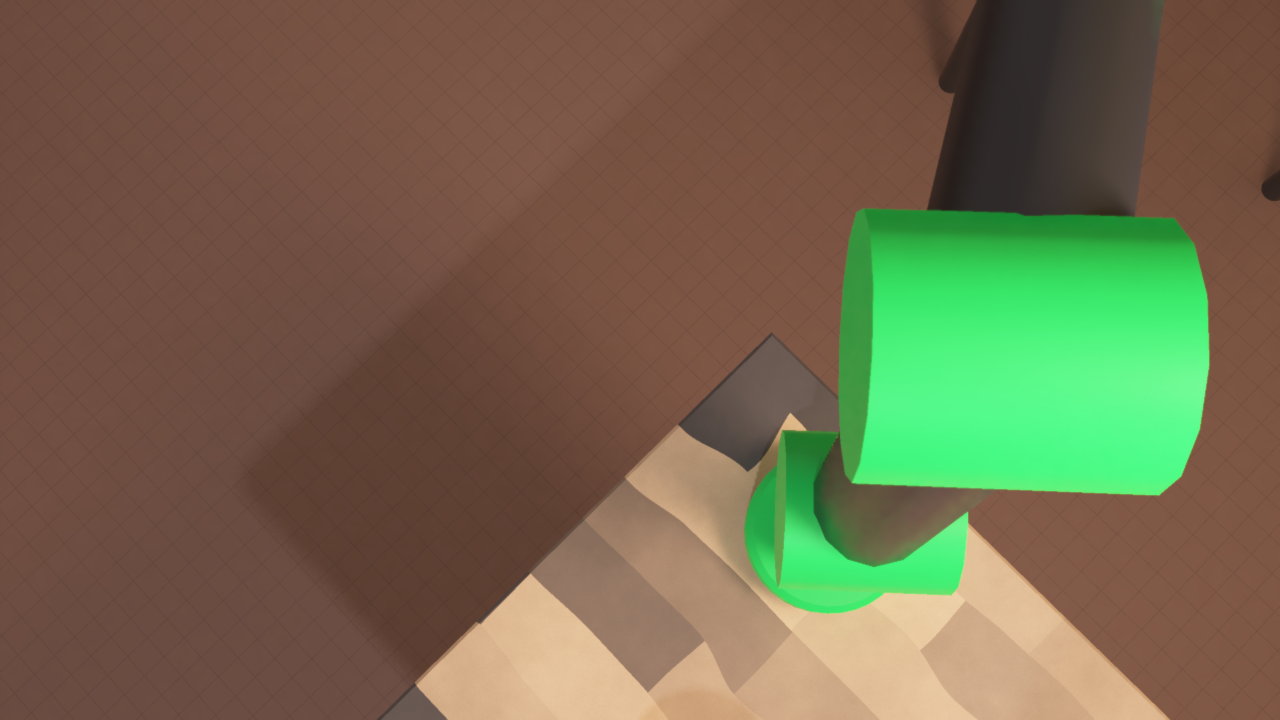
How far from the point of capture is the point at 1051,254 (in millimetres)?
307

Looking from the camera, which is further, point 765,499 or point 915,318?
point 765,499

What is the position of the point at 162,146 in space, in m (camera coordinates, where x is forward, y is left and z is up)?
(1.547, 0.557, 0.249)

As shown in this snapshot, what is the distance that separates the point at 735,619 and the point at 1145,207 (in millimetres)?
957

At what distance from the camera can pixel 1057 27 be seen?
1.163 ft

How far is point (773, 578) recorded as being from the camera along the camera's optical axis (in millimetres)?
724

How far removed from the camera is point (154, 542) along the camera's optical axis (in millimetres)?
1465

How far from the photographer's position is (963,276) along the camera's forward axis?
0.995 feet

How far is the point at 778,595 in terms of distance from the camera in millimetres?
729

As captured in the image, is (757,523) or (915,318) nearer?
(915,318)

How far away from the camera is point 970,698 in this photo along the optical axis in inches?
29.24

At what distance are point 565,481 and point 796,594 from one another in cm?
75.9

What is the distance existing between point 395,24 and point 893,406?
1.371 meters

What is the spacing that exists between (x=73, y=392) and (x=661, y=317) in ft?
2.198

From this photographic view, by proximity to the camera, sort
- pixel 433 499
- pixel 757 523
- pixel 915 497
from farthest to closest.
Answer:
pixel 433 499 → pixel 757 523 → pixel 915 497

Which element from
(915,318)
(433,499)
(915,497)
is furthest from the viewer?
(433,499)

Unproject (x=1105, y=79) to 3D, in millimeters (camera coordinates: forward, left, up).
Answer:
(347, -122, 73)

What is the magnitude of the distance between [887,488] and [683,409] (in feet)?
3.479

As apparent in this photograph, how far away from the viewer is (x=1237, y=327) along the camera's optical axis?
1.467 metres

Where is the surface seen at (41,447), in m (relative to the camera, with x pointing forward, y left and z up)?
(1.488, 0.672, -0.098)

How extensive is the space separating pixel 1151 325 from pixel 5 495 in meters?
1.449

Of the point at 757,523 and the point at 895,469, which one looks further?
the point at 757,523

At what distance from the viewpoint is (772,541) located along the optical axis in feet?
2.386
